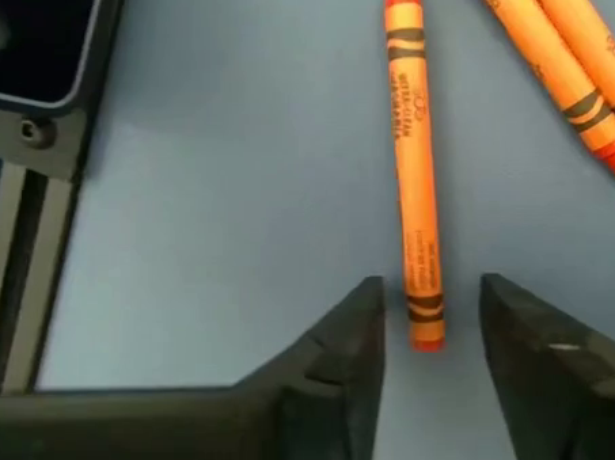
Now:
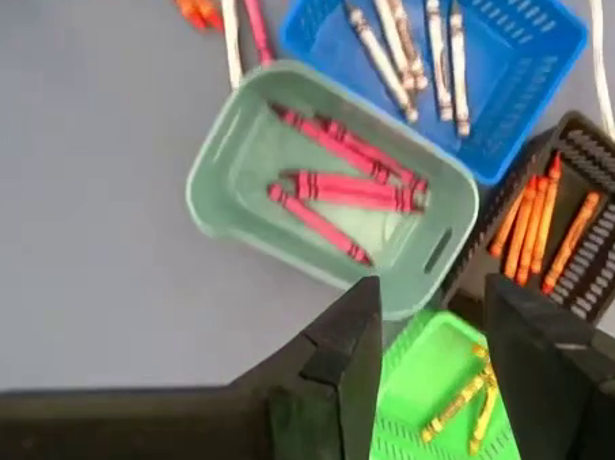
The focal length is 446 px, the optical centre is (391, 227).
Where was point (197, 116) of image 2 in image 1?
hidden
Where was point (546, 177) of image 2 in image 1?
out of view
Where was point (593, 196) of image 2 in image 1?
out of view
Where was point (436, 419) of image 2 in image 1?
out of view
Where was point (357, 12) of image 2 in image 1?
out of view
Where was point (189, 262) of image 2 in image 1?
out of view
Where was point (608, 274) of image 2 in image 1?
out of view
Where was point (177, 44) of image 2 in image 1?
[547, 218]
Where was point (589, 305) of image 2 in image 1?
out of view
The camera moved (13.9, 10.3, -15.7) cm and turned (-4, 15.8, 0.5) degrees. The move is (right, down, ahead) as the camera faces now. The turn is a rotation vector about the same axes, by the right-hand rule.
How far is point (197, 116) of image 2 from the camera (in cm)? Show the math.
Match in image 1: hidden, so can't triangulate
Estimated depth ≈ 28.2 cm
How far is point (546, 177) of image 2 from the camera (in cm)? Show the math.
Match in image 1: out of view, so can't triangulate
Estimated depth ≈ 33.3 cm
